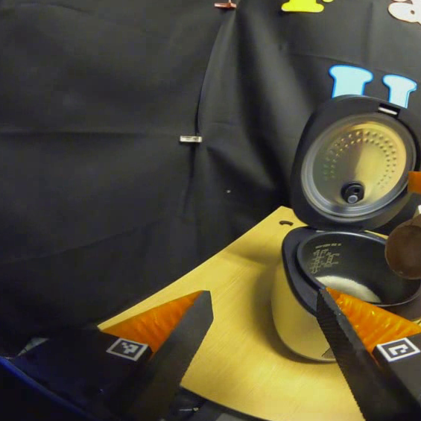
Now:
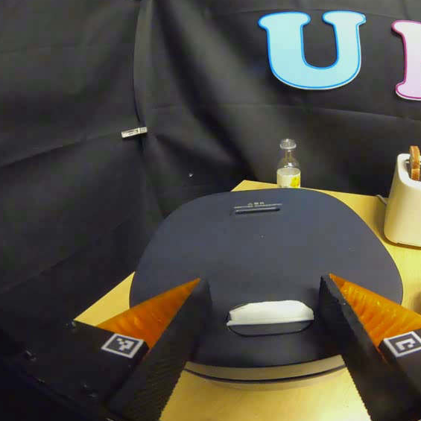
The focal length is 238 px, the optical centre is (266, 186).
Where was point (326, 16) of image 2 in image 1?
[386, 79]
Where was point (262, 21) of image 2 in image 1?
[333, 70]
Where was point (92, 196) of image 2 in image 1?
[136, 188]
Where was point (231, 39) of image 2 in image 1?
[302, 79]
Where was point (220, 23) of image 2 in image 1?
[295, 62]
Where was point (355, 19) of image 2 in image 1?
[408, 85]
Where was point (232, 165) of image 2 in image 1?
[271, 191]
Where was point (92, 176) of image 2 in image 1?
[142, 169]
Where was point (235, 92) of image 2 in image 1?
[295, 128]
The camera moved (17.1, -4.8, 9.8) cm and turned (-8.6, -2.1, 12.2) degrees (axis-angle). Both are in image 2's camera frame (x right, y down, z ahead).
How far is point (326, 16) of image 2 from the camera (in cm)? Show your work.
Same point in image 1: (386, 79)
Lens distortion: too large to triangulate
Depth by eye ≈ 52.9 cm
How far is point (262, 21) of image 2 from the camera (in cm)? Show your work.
Same point in image 1: (333, 70)
Lens distortion: too large to triangulate
Depth by eye ≈ 59.8 cm
